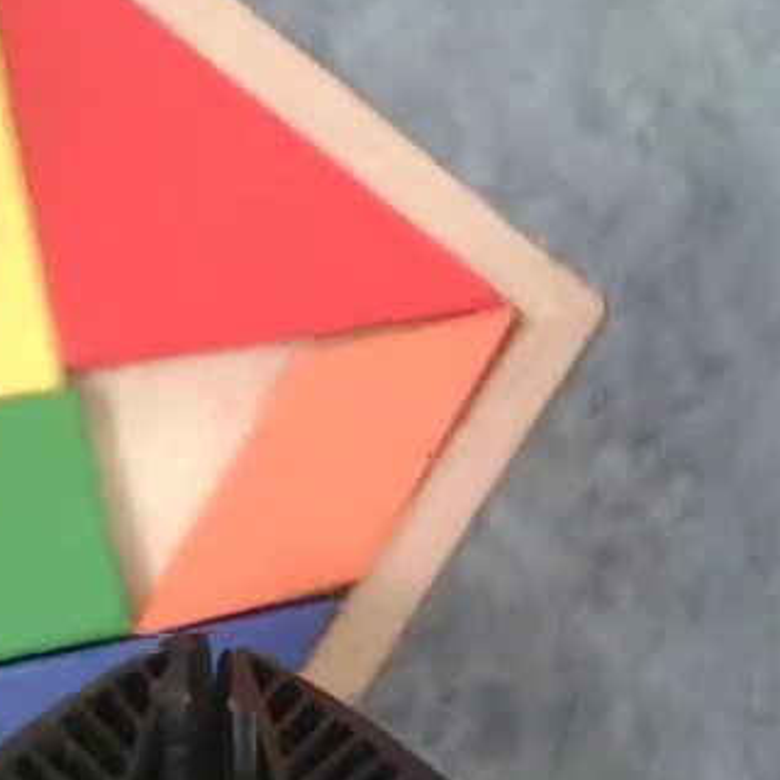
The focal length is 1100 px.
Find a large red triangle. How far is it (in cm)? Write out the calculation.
Pixel: (196, 227)
Edge pixels: (58, 331), (247, 95)
Apparent span = √((247 − 58)² + (331 − 95)²) = 302 px
True span ≈ 4.5 cm
Depth = focal length × true span / apparent span = 1100 × 4.5 / 302 = 16.4 cm
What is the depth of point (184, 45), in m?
0.160
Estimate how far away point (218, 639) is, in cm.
16.1
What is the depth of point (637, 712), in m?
0.186
